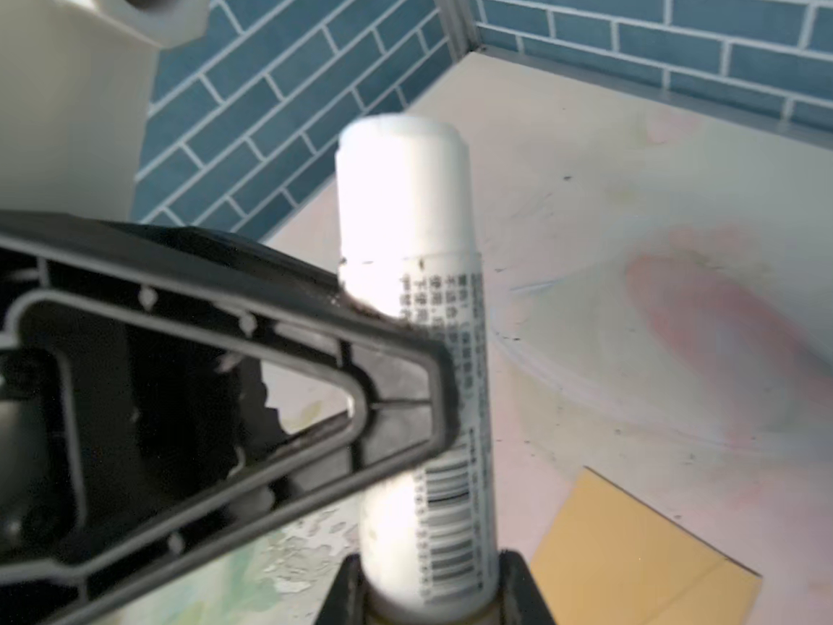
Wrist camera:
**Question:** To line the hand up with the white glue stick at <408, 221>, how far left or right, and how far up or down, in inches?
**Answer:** 0.1 inches to the left, 2.5 inches up

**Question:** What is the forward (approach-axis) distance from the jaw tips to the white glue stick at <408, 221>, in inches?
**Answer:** 0.5 inches

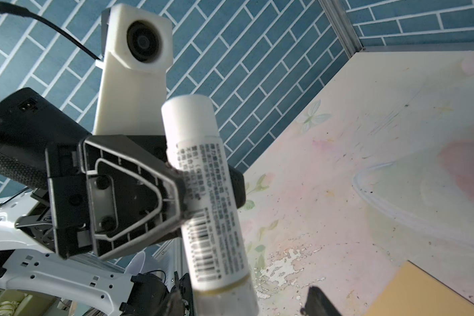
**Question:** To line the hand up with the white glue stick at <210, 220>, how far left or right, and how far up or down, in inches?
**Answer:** 0.4 inches to the left, 1.2 inches up

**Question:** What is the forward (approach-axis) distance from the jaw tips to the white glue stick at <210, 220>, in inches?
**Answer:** 0.4 inches

